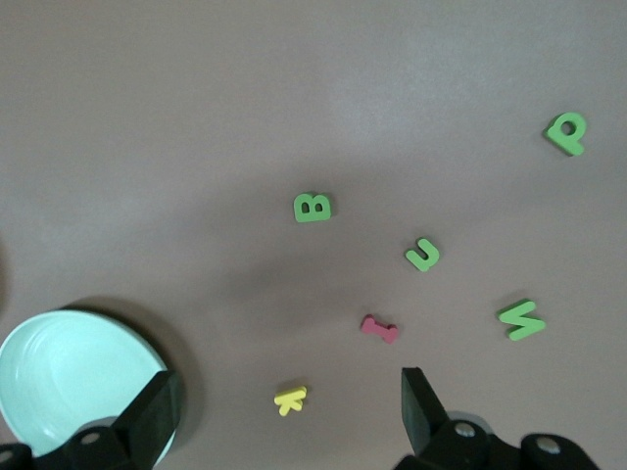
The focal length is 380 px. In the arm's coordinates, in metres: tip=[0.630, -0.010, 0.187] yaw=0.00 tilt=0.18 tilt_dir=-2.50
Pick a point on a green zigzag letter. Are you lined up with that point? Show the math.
Green zigzag letter: pixel (512, 315)
Spot straight below the gripper: (331, 256)
Gap right in the picture ≈ 0.161 m
Gap up in the picture ≈ -0.050 m
Picture right, in the arm's axes = (cos(yaw), sin(yaw)) = (cos(0.00), sin(0.00)) = (1.000, 0.000)
Picture up, in the arm's axes = (-sin(yaw), cos(yaw)) = (0.000, 1.000)
Move = gap right * picture right + gap up * picture up = 0.161 * (1.000, 0.000) + (-0.050) * (0.000, 1.000) = (0.161, -0.050) m
Target = tip + move = (0.630, -0.010) + (0.161, -0.050) = (0.791, -0.060) m
Distance to move = sqrt(0.161^2 + (-0.050)^2) = 0.169 m
Lined up (within 0.02 m)? 0.169 >= 0.02, so no
